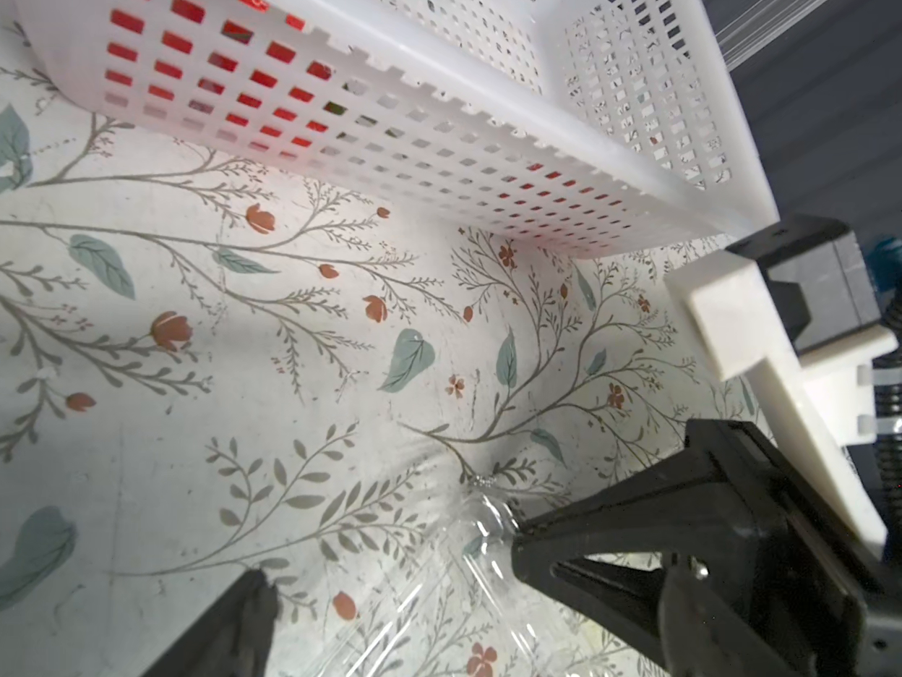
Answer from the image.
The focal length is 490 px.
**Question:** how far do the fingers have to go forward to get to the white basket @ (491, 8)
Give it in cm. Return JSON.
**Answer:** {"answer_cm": 34.0}

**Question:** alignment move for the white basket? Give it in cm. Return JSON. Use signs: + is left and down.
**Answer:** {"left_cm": -1.9, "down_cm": -11.6}

